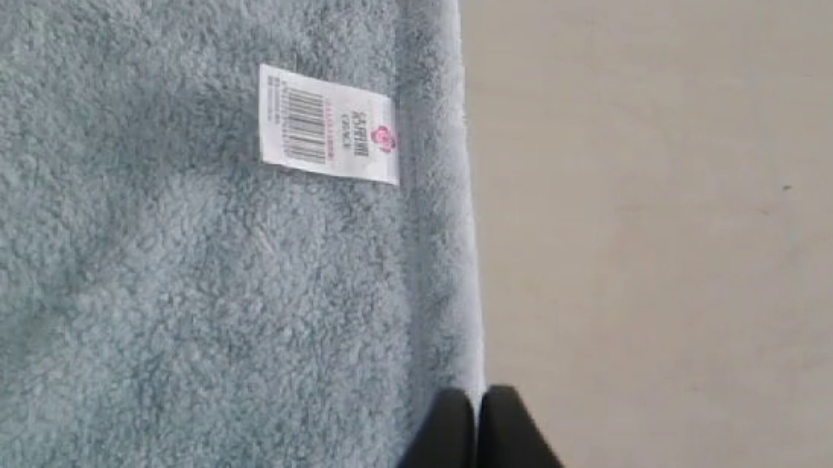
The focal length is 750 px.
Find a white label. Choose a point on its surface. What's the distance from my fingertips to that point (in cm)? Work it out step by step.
Where the fingertips would meet: at (479, 440), depth: about 12.0 cm
White label: at (323, 128), depth: about 22.6 cm
Ahead = object depth - fingertip depth = 22.6 - 12.0 = 10.6 cm
Right of the fingertips: about -4.8 cm
Down from the fingertips: about -6.6 cm
Distance = sqrt(ahead^2 + right^2 + down^2) = sqrt(10.6^2 + (-4.8)^2 + (-6.6)^2) = 13.4 cm
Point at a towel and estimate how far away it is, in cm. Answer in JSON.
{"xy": [234, 333], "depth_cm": 21.7}
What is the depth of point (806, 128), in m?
0.26
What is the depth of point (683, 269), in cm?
24.0
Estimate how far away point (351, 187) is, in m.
0.23
